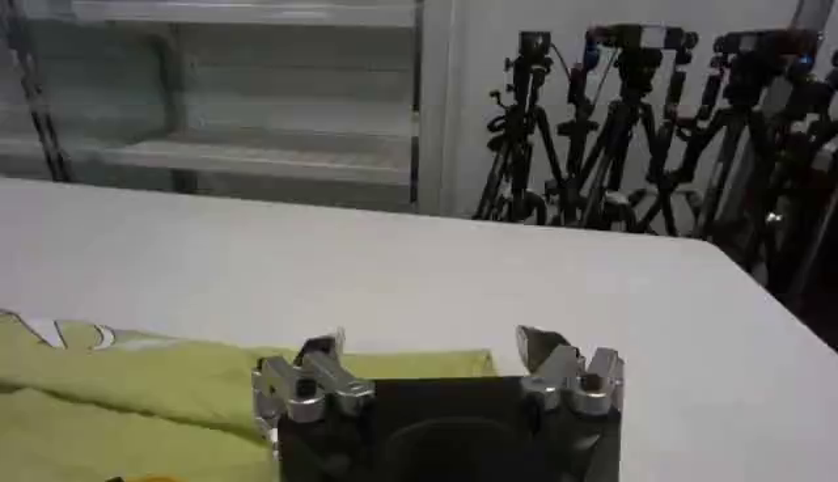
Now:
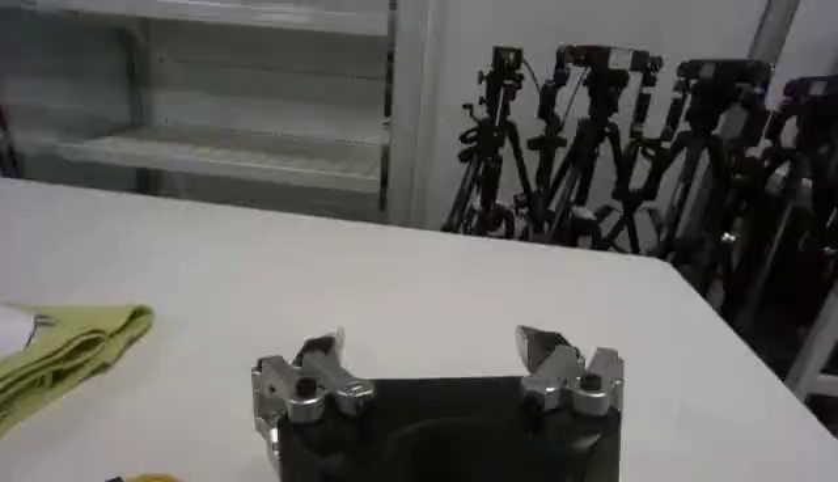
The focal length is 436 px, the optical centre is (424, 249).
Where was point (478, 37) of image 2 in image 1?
[504, 24]
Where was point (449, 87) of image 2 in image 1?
[475, 77]
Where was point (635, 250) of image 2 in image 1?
[672, 234]
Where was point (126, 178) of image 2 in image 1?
[163, 180]
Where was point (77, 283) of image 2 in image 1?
[134, 280]
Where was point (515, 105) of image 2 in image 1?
[543, 90]
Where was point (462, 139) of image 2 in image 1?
[490, 127]
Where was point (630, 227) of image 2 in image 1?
[666, 210]
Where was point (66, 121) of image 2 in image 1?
[107, 127]
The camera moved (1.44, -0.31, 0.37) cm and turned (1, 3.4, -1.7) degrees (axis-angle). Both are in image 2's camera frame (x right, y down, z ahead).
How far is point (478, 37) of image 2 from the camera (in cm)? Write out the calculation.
Same point in image 1: (504, 24)
Lens distortion: small
Corrected for the turn = (504, 24) rotated by (-1, -3.4, 1.7) degrees = (483, 38)
Disparity in x = 483 - 478 = 5 px, too small to triangulate
Depth: about 142.0 cm
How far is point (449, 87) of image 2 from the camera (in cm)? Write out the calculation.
Same point in image 1: (475, 77)
Lens distortion: small
Corrected for the turn = (475, 77) rotated by (-1, -3.4, 1.7) degrees = (454, 88)
Disparity in x = 454 - 449 = 5 px, too small to triangulate
Depth: about 147.2 cm
